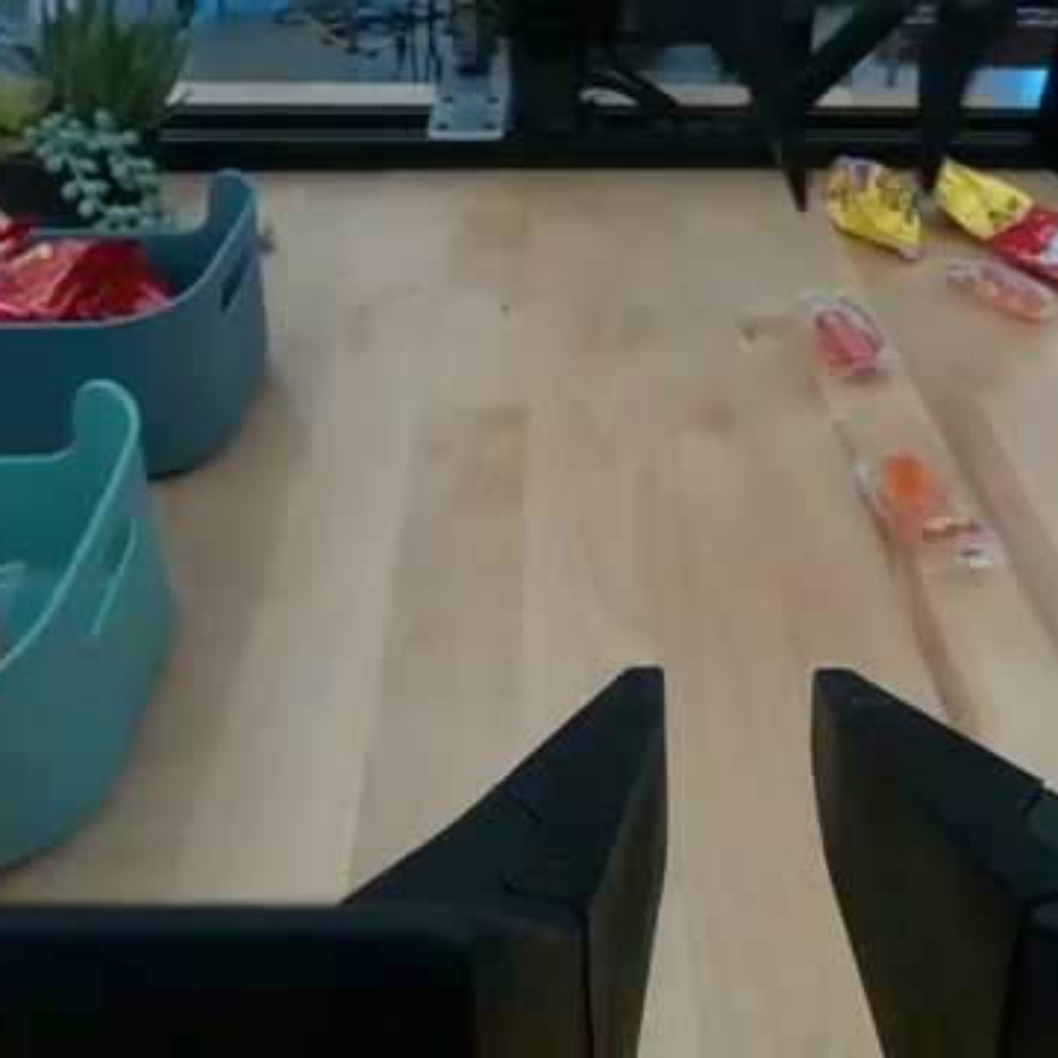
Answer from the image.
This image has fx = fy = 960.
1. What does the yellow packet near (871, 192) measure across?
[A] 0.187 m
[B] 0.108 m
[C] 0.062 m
C
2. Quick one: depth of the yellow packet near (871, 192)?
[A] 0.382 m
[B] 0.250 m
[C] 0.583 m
C
